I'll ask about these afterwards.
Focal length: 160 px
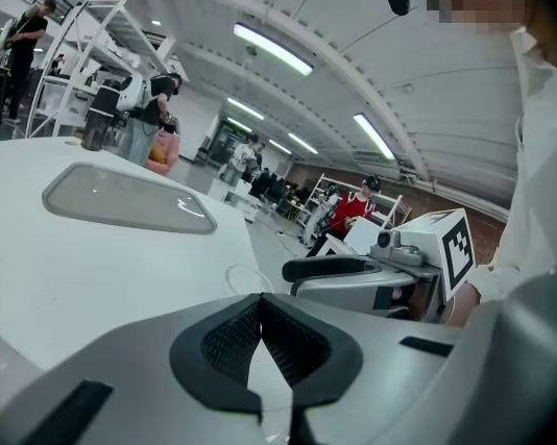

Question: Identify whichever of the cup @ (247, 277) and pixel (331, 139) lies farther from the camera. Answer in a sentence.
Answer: Checking the cup @ (247, 277) against pixel (331, 139), the farther from the camera turns out to be pixel (331, 139).

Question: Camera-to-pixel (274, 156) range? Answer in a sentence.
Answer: The camera is separated from pixel (274, 156) by 4.89m.

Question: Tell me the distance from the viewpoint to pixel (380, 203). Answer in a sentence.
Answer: The distance from the camera to pixel (380, 203) is 3.73m.

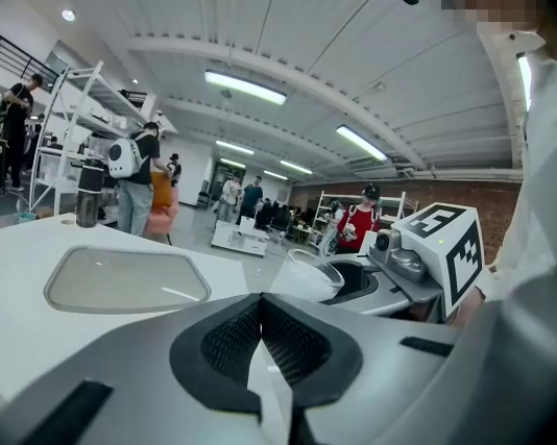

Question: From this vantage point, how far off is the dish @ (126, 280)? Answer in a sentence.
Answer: The estimated depth of the dish @ (126, 280) from the camera is 0.26m.

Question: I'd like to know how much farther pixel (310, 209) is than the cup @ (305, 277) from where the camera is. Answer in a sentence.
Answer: Pixel (310, 209) is farther from the camera than the cup @ (305, 277) by 5.12m.

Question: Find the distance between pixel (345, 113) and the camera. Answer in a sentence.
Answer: Looking through the camera, pixel (345, 113) is about 2.33m away.

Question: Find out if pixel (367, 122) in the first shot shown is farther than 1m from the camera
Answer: yes

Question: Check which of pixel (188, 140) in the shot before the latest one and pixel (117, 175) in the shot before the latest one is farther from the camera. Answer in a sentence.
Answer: Of pixel (188, 140) in the shot before the latest one and pixel (117, 175) in the shot before the latest one, the more remote from the camera is pixel (188, 140) in the shot before the latest one.

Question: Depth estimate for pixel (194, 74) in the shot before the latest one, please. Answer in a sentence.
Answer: The camera is separated from pixel (194, 74) in the shot before the latest one by 3.29m.

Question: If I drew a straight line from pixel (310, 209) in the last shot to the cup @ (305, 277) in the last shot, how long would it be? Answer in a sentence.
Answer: The Euclidean distance from pixel (310, 209) in the last shot to the cup @ (305, 277) in the last shot measures 5.24m.

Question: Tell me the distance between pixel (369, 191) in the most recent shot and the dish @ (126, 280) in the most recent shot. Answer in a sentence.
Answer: Measured point to point, pixel (369, 191) in the most recent shot and the dish @ (126, 280) in the most recent shot are 1.71m apart.

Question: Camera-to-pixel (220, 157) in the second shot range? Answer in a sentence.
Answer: The range from the camera to pixel (220, 157) in the second shot is 4.67m.

